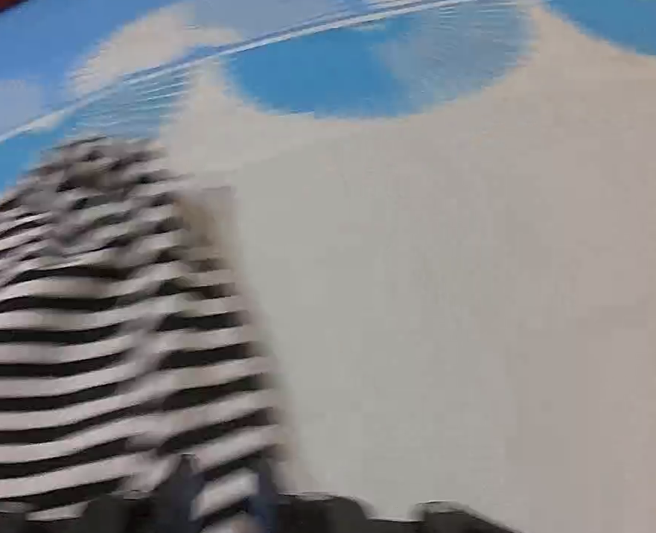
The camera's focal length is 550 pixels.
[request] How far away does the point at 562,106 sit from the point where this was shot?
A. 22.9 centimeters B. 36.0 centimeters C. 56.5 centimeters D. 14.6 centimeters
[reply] B. 36.0 centimeters
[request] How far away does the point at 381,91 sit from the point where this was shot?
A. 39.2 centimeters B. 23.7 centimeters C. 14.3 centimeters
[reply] A. 39.2 centimeters
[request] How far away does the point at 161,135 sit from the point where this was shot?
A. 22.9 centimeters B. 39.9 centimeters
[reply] B. 39.9 centimeters
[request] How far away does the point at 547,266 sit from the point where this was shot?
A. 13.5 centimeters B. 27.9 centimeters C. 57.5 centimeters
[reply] B. 27.9 centimeters
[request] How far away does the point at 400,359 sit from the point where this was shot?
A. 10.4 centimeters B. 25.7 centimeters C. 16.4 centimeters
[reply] B. 25.7 centimeters
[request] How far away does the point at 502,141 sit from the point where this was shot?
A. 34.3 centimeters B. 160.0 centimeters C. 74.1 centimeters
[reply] A. 34.3 centimeters
